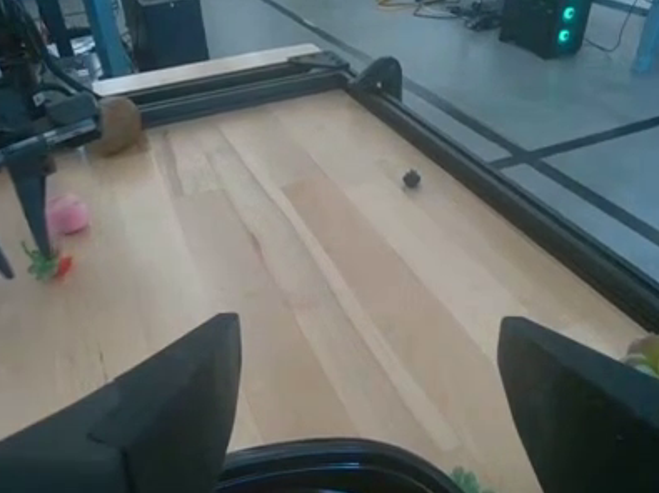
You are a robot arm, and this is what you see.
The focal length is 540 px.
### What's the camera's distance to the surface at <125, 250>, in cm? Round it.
43 cm

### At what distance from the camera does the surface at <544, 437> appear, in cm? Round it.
9 cm

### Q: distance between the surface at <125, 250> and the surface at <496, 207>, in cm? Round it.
30 cm

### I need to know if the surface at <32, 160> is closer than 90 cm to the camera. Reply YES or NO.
YES

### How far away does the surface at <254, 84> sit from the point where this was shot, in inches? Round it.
26 in

